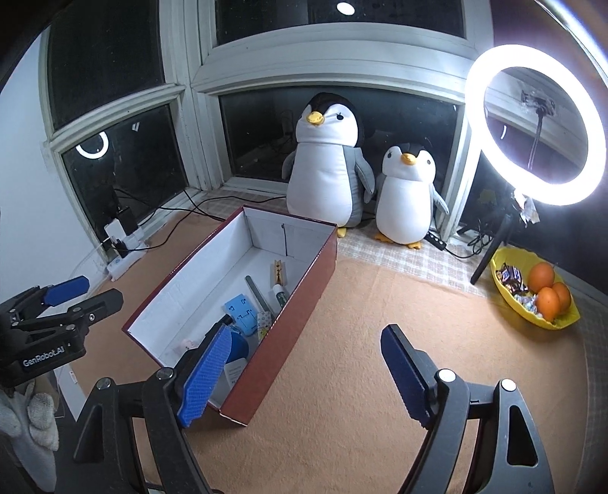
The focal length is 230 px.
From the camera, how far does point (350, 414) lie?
25.4cm

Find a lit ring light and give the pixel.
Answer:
[535,125]

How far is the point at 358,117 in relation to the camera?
392 millimetres

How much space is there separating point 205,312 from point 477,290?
0.522m

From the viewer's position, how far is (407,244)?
0.481 m

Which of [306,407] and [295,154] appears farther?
[295,154]

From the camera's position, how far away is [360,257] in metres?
0.463

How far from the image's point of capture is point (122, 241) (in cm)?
45.5

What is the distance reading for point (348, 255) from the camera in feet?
1.535

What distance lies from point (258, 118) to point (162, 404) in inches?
26.47

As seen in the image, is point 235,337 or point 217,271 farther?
point 217,271

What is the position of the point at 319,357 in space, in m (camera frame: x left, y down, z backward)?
(-0.021, 0.134, -0.317)

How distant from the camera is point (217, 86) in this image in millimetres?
454

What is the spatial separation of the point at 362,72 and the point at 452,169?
272mm

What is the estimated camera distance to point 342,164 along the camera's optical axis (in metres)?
0.424

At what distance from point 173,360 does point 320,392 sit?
23.2 cm

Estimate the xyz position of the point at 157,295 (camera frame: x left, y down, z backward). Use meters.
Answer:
(0.213, 0.045, -0.287)

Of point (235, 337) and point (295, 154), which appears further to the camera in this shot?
point (295, 154)
